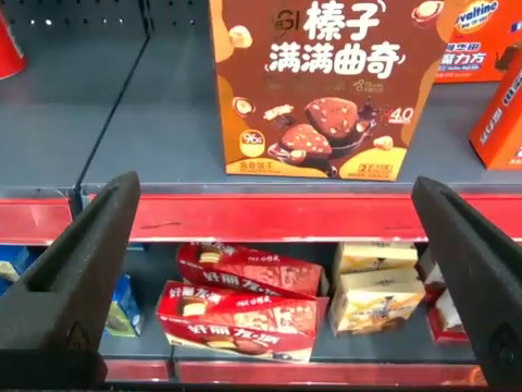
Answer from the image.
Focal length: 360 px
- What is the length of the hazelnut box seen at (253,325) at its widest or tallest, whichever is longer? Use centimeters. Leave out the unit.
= 23.5
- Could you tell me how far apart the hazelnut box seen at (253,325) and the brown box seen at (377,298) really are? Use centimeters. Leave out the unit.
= 18.7
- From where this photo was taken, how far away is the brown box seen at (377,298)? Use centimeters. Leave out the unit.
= 52.8
